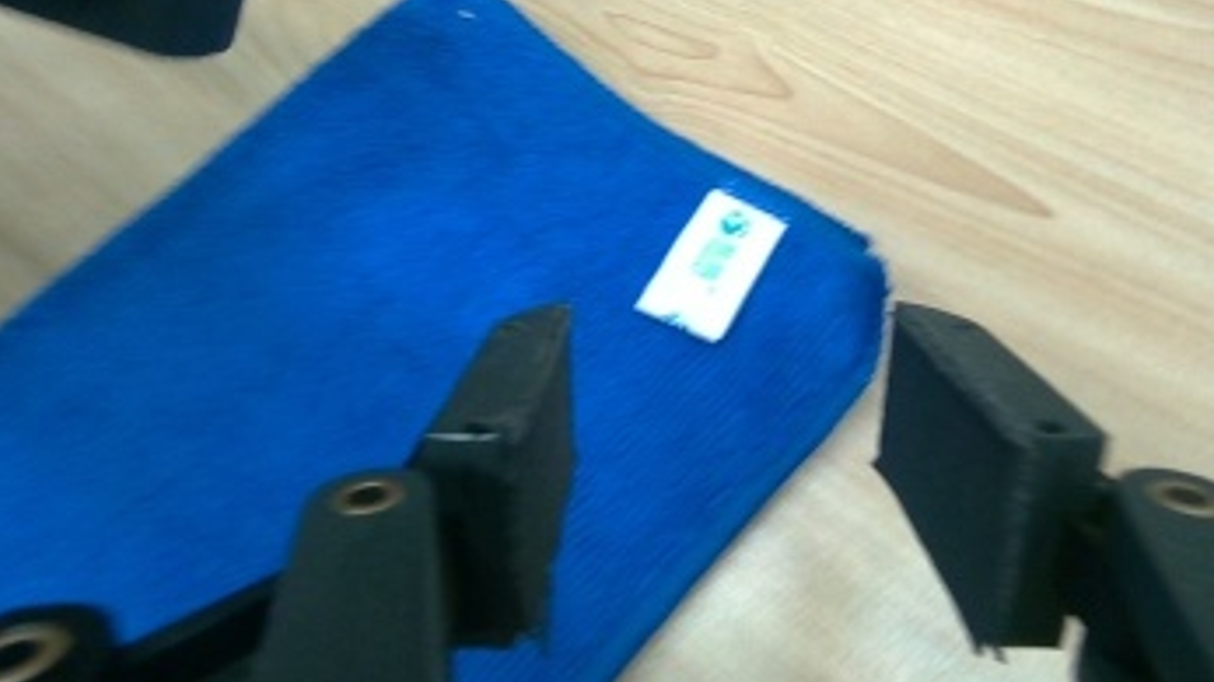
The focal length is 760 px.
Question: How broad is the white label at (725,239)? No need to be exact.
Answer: 21 mm.

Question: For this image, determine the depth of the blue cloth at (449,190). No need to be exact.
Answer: 192 mm.

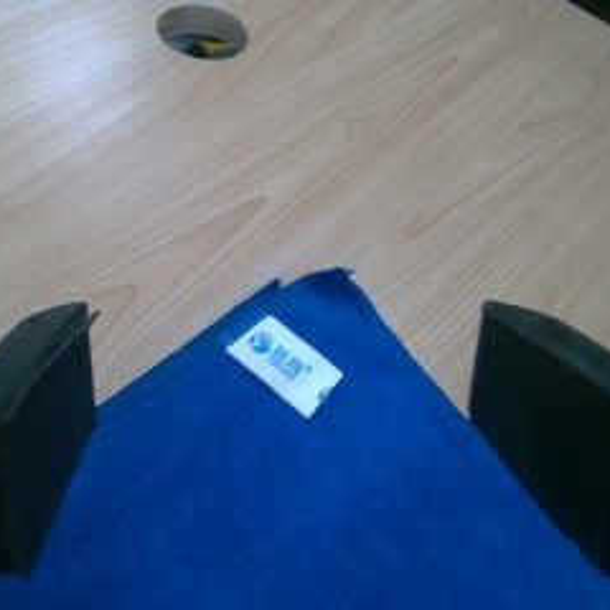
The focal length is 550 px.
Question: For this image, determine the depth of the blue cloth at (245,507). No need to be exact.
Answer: 166 mm.

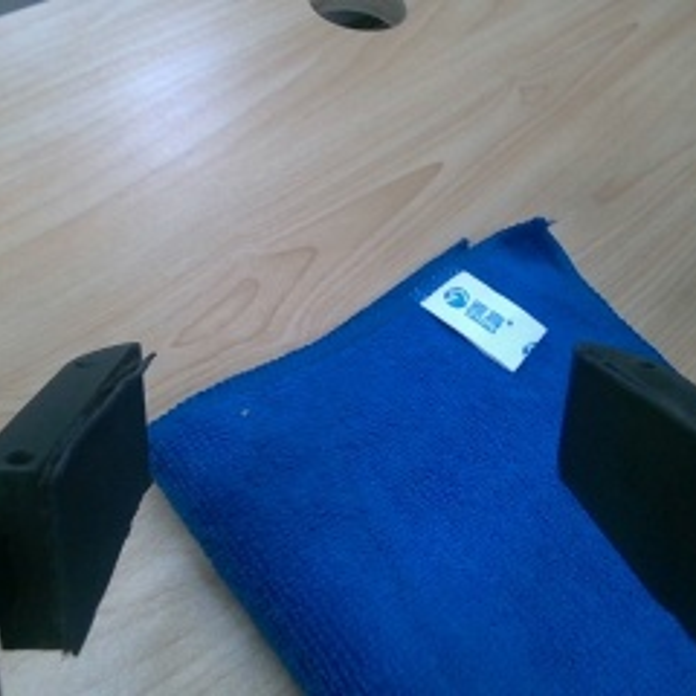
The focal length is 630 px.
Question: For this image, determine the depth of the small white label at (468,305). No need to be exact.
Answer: 200 mm.

